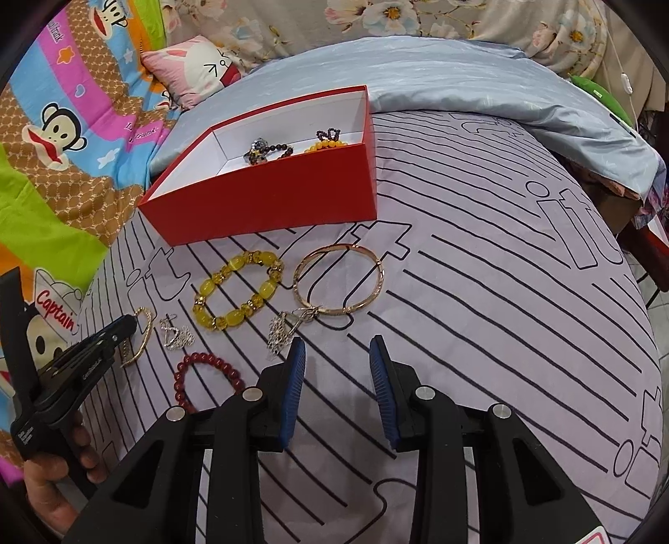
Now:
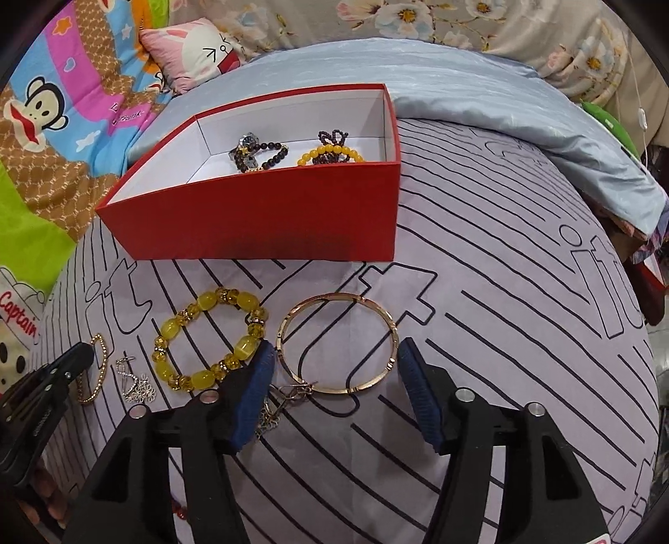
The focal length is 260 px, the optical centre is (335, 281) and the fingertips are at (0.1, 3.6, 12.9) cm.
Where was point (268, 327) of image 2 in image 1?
[285, 274]
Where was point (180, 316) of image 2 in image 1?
[215, 276]
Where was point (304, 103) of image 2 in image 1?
[303, 109]
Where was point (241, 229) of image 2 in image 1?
[260, 207]
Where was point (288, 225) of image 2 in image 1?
[294, 199]
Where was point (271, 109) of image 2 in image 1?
[276, 116]
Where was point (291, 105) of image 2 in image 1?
[293, 111]
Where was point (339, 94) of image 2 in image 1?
[331, 98]
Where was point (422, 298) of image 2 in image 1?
[399, 242]
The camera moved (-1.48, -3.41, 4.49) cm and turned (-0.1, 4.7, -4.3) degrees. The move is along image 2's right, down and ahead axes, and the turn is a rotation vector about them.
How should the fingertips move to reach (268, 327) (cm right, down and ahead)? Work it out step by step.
Match in image 1: (285, 274)
Lens distortion: small
Corrected for the turn = (285, 274) rotated by (0.1, -4.7, 4.3) degrees = (263, 269)
Disparity in y = 269 - 327 = -58 px
Pixels from centre = 269 - 281 = -12 px
Depth = (focal length * move down - pixels from centre * move ahead) / disparity = (260 * (-3.41) - (-12) * 4.49) / (-58) = (-886.6 - (-53.88)) / (-58) = -832.72 / (-58) = 14.4 cm
Right of the camera = (x - centre x) * depth / focal length = (268 - 335) * 14.4 / 260 = -3.7 cm
Down from the camera = (y - centre y) * depth / focal length = (327 - 281) * 14.4 / 260 = 2.5 cm
From the fingertips = (right, down, depth) - fingertips = (-3.7, 2.5, 14.4) - (0.1, 3.6, 12.9) = (-3.8, -1.1, 1.5) cm
Between the fingers? no
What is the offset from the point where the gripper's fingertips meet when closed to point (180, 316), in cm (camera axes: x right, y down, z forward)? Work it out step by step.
Match in image 1: (215, 276)
Lens distortion: too large to triangulate
Depth by eye ≈ 14.0 cm
Right of the camera ≈ -9.7 cm
Down from the camera ≈ 2.2 cm
From the fingertips = (right, down, depth) - fingertips = (-9.7, 2.2, 14.0) - (0.1, 3.6, 12.9) = (-9.8, -1.4, 1.1) cm
Between the fingers? no
